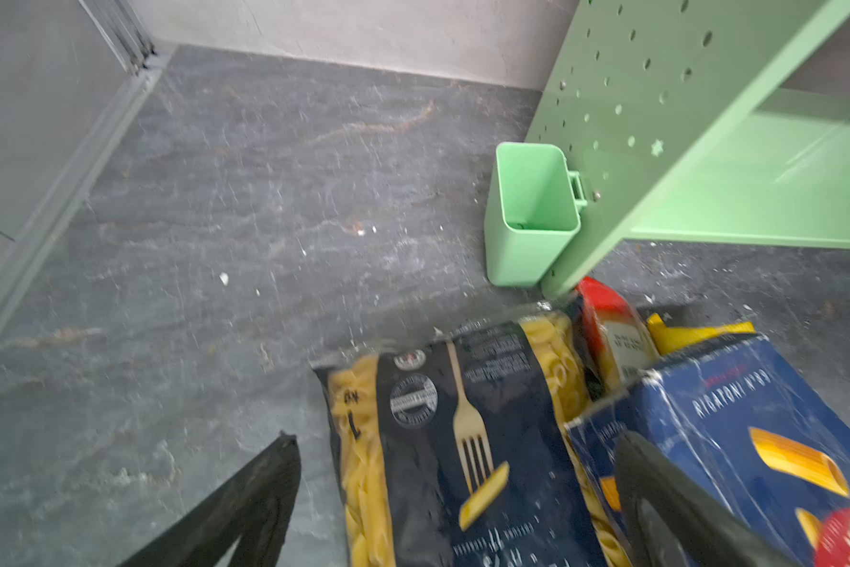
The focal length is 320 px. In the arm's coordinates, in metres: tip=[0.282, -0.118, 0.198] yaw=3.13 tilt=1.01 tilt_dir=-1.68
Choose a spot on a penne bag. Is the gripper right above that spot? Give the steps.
Penne bag: at (467, 493)
Going straight down, the gripper lands at: (427, 469)
Offset right in the image ≈ 0.022 m
Offset up in the image ≈ -0.012 m
Image right, in the arm's axes = (cos(yaw), sin(yaw)) = (cos(3.13), sin(3.13)) = (-1.000, 0.012)
Image up, in the arm's axes = (-sin(yaw), cos(yaw)) = (-0.012, -1.000)
Move = offset right * image right + offset up * image up = 0.022 * (-1.000, 0.012) + (-0.012) * (-0.012, -1.000) = (-0.022, 0.012) m
Target = tip + move = (0.282, -0.118) + (-0.022, 0.012) = (0.260, -0.106) m
Distance to move = sqrt((-0.022)^2 + 0.012^2) = 0.025 m
Lined up (within 0.02 m)? 0.025 >= 0.02, so no
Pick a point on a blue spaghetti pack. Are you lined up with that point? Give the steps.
Blue spaghetti pack: at (722, 405)
Going straight down, the gripper lands at: (427, 469)
Offset right in the image ≈ 0.149 m
Offset up in the image ≈ 0.024 m
Image right, in the arm's axes = (cos(yaw), sin(yaw)) = (cos(3.13), sin(3.13)) = (-1.000, 0.012)
Image up, in the arm's axes = (-sin(yaw), cos(yaw)) = (-0.012, -1.000)
Move = offset right * image right + offset up * image up = 0.149 * (-1.000, 0.012) + 0.024 * (-0.012, -1.000) = (-0.149, -0.022) m
Target = tip + move = (0.282, -0.118) + (-0.149, -0.022) = (0.133, -0.140) m
Distance to move = sqrt((-0.149)^2 + (-0.022)^2) = 0.151 m
Lined up (within 0.02 m)? 0.151 >= 0.02, so no
